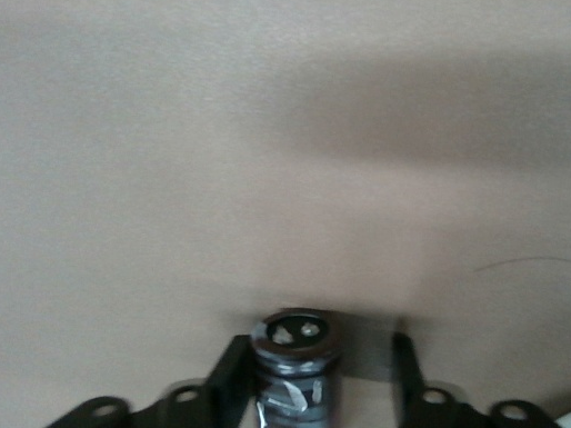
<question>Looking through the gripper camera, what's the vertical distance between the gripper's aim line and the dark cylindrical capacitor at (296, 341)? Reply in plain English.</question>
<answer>In the wrist camera image, the vertical offset of the dark cylindrical capacitor from the gripper's pointing line is 2.2 cm up.</answer>
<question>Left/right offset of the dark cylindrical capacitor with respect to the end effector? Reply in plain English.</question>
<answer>The left/right displacement of the dark cylindrical capacitor relative to the tool tip is 0.6 cm left.</answer>
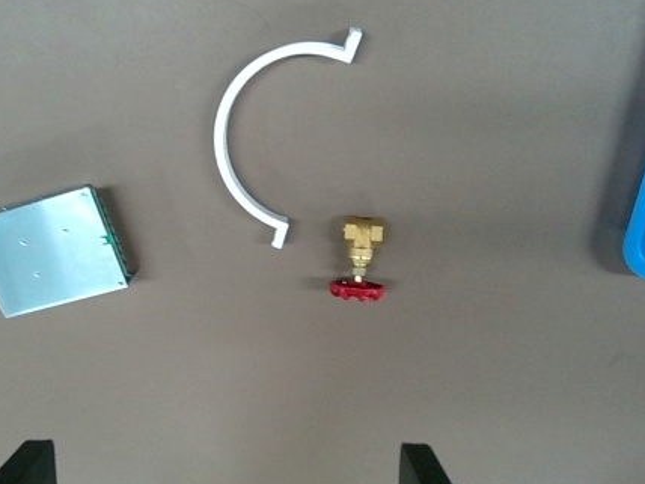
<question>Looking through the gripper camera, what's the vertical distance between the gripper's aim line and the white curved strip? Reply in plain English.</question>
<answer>In the wrist camera image, the vertical offset of the white curved strip from the gripper's pointing line is 19.8 cm up.</answer>
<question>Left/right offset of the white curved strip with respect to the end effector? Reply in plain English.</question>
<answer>The left/right displacement of the white curved strip relative to the tool tip is 6.8 cm right.</answer>
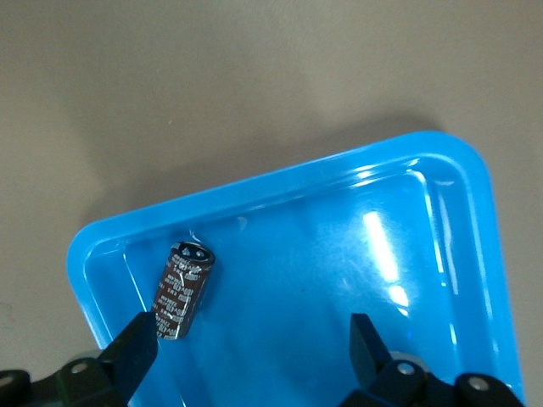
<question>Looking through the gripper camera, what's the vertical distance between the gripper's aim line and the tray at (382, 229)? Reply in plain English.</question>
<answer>In the wrist camera image, the vertical offset of the tray from the gripper's pointing line is 4.3 cm up.</answer>
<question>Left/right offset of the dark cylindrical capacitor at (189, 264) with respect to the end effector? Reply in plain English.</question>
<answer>The left/right displacement of the dark cylindrical capacitor relative to the tool tip is 4.3 cm left.</answer>
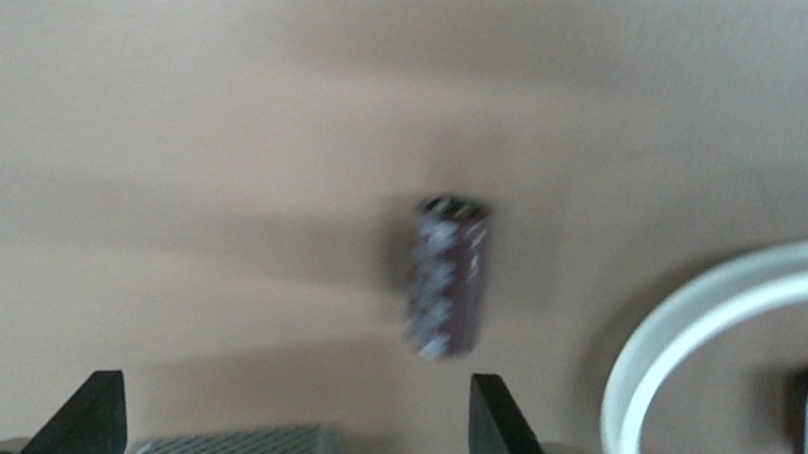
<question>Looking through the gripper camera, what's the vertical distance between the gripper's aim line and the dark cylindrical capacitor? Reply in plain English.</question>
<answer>In the wrist camera image, the vertical offset of the dark cylindrical capacitor from the gripper's pointing line is 1.5 cm up.</answer>
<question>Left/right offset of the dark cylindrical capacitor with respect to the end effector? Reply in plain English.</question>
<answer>The left/right displacement of the dark cylindrical capacitor relative to the tool tip is 5.7 cm right.</answer>
